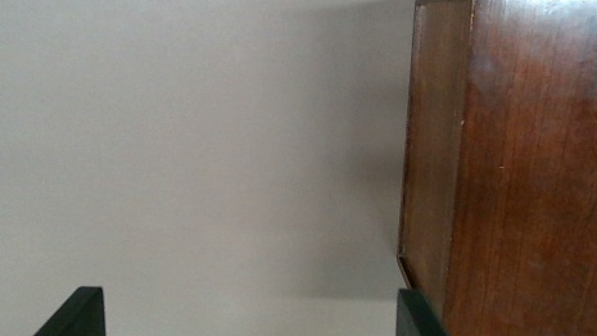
(1) Operator check: the box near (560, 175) left or right of TCP? Tell me briefly.
Solution: It's right for the box.
(2) How deep is the box relative to the fingertips, in the gripper's pointing direction? Tell me briefly.
Solution: 259 millimeters ahead.
